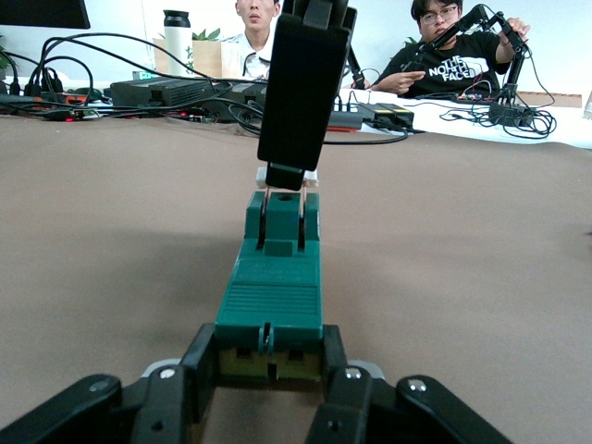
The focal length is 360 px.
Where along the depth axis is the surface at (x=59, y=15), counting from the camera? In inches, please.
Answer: The surface at (x=59, y=15) sits about 27.8 in away.
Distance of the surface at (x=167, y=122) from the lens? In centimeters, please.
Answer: Depth: 62.8 cm.
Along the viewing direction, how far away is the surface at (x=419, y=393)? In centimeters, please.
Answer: The camera is 10.4 cm from the surface at (x=419, y=393).
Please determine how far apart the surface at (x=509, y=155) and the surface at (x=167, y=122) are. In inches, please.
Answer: Approximately 21.9 in.
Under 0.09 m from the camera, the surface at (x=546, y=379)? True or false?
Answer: false
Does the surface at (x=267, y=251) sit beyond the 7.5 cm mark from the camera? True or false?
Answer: true
